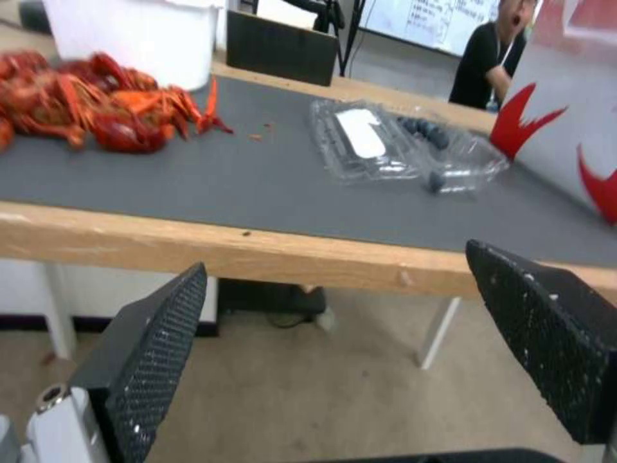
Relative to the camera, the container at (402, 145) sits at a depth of 14.8 inches.
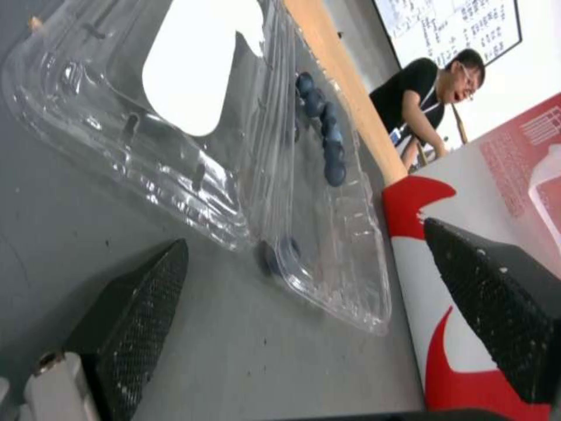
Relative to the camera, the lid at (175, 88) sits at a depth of 4.6 inches.
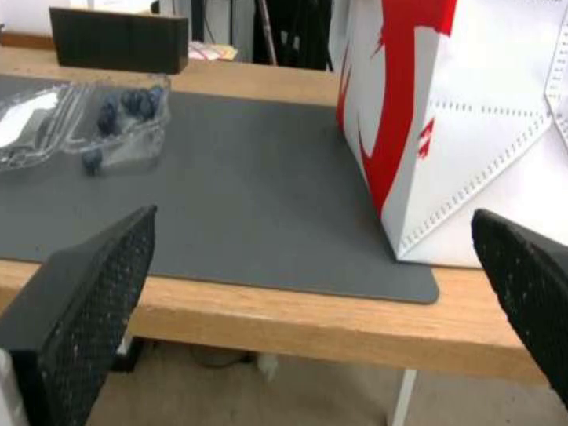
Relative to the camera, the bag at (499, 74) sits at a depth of 9.6 inches.
